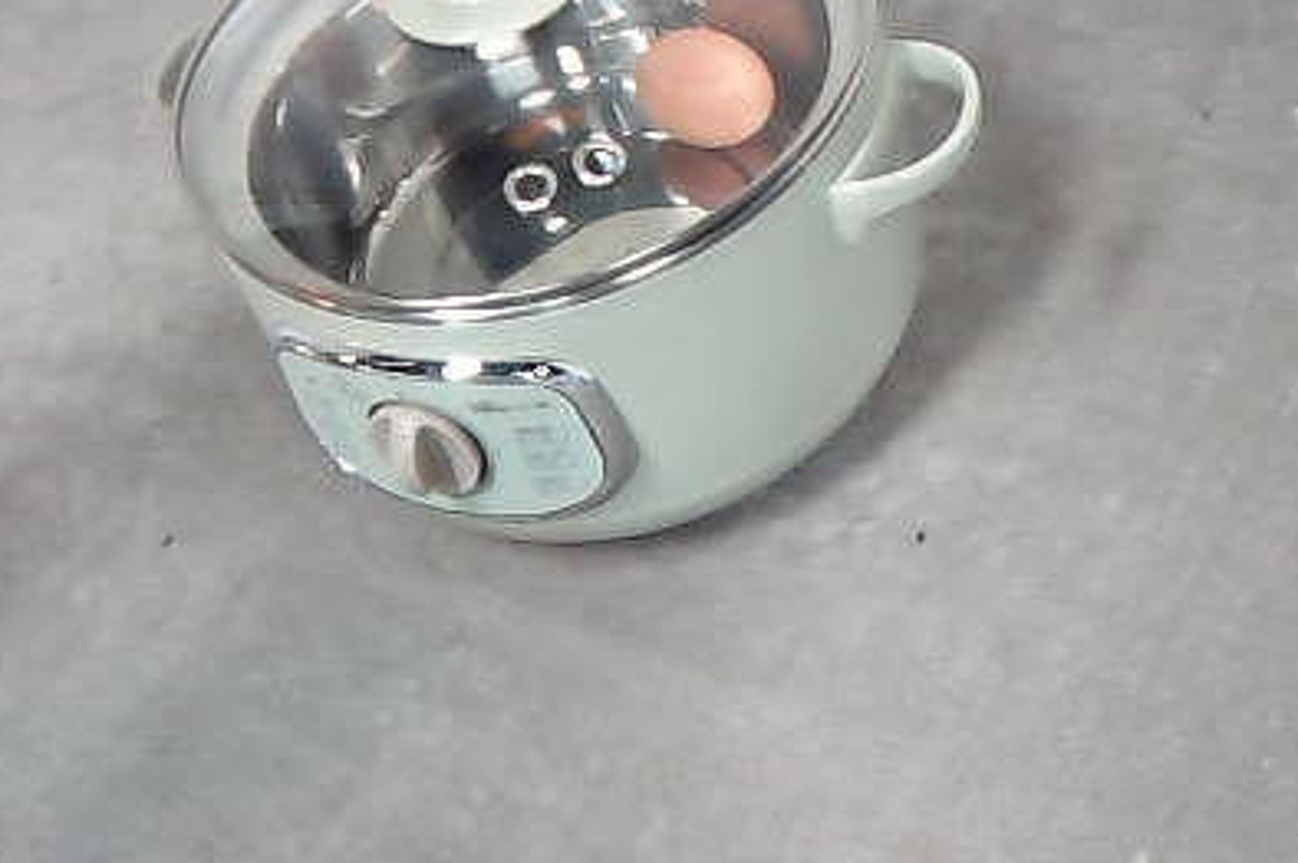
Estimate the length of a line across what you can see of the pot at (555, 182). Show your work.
Real size ≈ 21.9 cm
Edges: (267, 338), (880, 32)
Size in the image = √((880 − 267)² + (338 − 32)²) = 685 px
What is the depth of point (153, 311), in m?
0.651
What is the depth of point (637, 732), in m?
0.506
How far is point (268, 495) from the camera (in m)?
0.587
